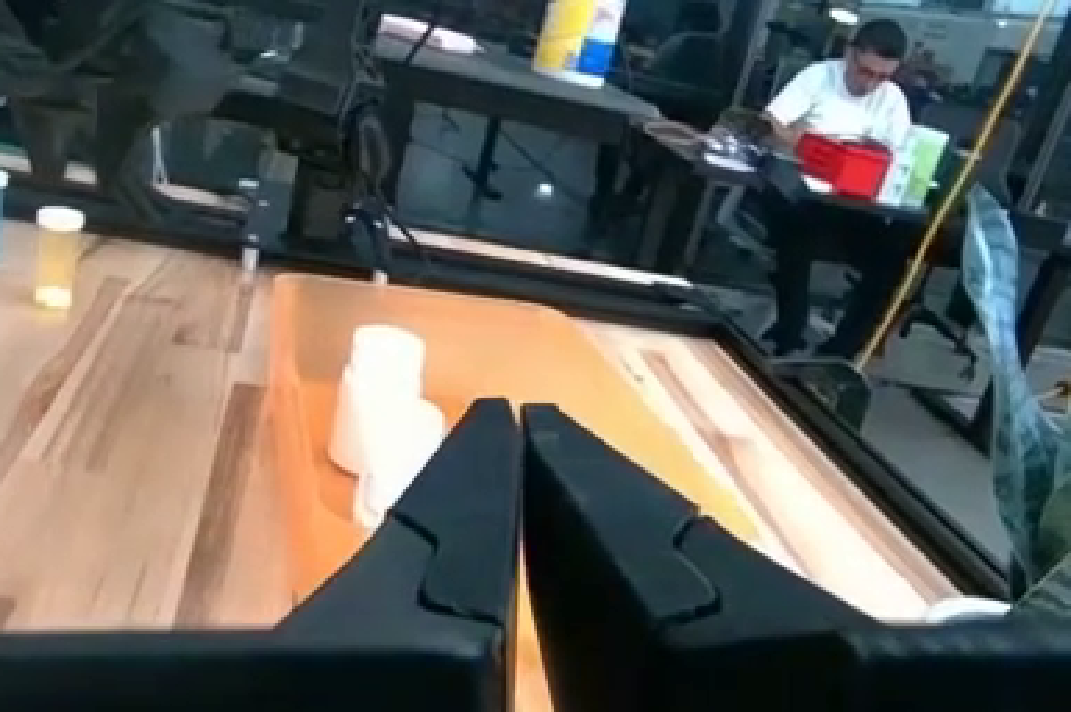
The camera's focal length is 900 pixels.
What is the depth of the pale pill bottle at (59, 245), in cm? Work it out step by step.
Real span ≈ 6.5 cm
Endpoints: (58, 307), (61, 207)
Apparent span = √((61 - 58)² + (307 - 207)²) = 100 px
Depth = focal length × real span / apparent span = 900 × 6.5 / 100 = 58.5 cm
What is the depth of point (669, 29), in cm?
346.5
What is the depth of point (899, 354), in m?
3.390
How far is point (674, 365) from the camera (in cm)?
73.3
